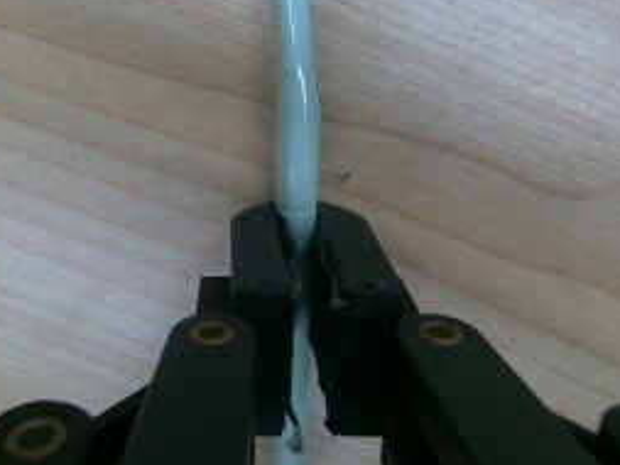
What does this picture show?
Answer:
A black gripper has its two jaws around a thin, pale blue-green rod above a light wood-grain surface.
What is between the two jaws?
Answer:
A thin, pale blue-green rod is between the jaws.
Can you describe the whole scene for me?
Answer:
A black two-jawed gripper reaches in from the bottom of the view, with brass-coloured rings at its joints. A slim, glossy pale blue-green rod runs between its jaws and up to the top edge. Behind everything is a light surface with a wood grain, with a small dark mark on it near the rod.
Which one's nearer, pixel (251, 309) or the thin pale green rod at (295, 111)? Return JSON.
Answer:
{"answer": "pixel (251, 309)"}
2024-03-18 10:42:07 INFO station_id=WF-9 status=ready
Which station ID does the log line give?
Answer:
WF-9
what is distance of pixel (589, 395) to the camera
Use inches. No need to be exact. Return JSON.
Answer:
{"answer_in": 5}
